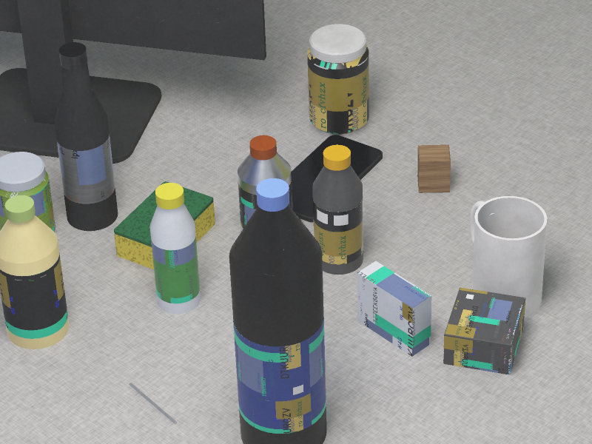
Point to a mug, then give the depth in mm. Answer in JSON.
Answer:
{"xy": [509, 248], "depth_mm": 1989}

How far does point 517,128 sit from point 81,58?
576mm

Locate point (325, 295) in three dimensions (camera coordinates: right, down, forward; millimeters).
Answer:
(32, 82, 2093)

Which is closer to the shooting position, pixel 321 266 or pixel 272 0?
pixel 321 266

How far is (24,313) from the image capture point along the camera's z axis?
78.94 inches

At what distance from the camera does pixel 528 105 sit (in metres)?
2.373

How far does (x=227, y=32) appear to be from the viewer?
7.336ft

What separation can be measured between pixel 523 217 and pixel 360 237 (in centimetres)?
18.5

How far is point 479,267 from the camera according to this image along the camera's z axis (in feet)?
6.660

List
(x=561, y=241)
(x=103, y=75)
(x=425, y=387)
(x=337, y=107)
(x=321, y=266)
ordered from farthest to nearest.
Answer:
(x=103, y=75) → (x=337, y=107) → (x=561, y=241) → (x=425, y=387) → (x=321, y=266)

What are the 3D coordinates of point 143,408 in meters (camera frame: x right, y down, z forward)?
(-0.159, 0.193, 1.959)

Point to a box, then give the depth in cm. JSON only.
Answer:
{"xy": [394, 308], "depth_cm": 199.2}

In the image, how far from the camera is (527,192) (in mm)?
2231

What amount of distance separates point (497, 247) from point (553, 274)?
0.467ft

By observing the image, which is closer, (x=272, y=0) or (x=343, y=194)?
(x=343, y=194)

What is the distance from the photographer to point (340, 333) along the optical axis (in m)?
2.042

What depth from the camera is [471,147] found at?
7.563ft

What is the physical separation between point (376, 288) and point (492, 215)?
0.158 m

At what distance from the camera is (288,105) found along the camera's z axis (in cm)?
238.8
